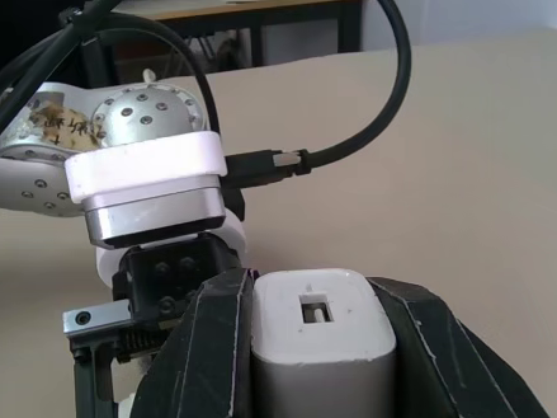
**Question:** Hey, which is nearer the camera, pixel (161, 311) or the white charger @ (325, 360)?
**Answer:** the white charger @ (325, 360)

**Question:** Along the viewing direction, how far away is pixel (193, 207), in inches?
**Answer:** 6.0 inches

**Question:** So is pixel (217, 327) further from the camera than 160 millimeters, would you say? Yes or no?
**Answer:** no

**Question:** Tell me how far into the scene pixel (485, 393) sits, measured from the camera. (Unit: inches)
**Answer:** 2.4 inches

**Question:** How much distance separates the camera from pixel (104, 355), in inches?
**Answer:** 7.2 inches

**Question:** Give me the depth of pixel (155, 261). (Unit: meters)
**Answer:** 0.183 meters

